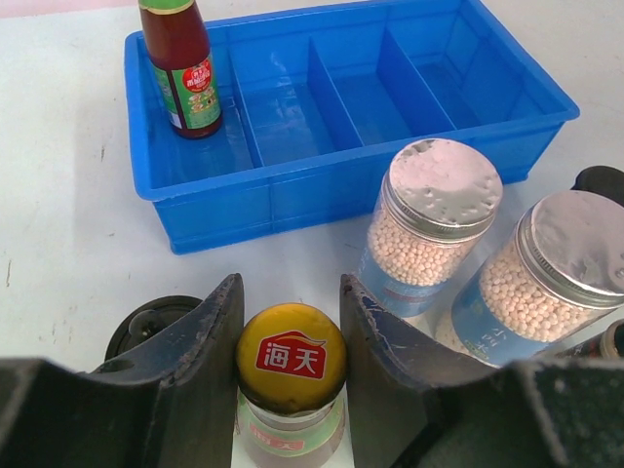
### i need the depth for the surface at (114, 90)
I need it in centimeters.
45.4 centimeters.

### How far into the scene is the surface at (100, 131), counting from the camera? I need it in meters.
0.421 meters.

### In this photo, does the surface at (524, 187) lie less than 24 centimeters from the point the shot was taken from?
Nope.

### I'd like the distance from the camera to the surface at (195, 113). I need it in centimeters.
38.4 centimeters.

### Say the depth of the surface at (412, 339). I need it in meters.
0.089 meters.

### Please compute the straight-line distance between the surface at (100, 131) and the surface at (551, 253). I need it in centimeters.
41.4 centimeters.

